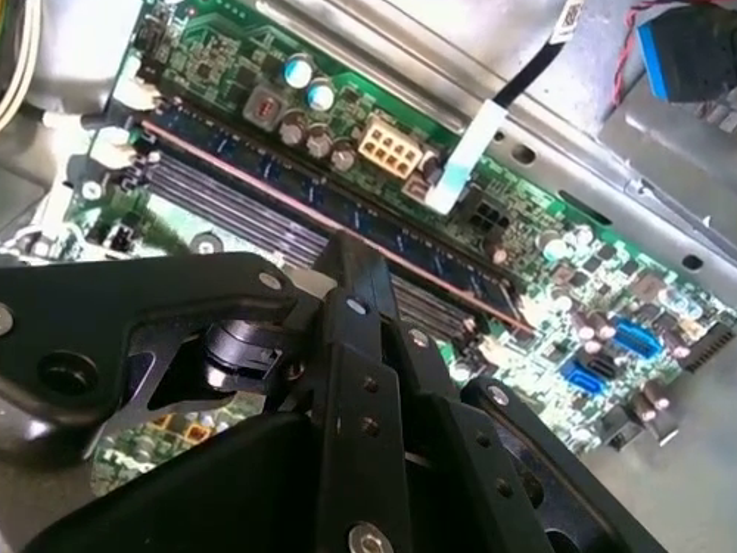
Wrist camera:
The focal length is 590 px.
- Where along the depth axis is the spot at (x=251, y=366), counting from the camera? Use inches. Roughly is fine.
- 4 in.
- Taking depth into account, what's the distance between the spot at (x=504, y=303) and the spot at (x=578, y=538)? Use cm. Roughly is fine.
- 11 cm.
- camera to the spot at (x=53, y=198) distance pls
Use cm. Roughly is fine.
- 20 cm.
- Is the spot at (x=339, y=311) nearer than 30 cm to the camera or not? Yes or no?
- Yes.
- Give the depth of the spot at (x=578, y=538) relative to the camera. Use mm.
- 95 mm.
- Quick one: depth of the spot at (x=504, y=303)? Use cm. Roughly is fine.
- 20 cm.
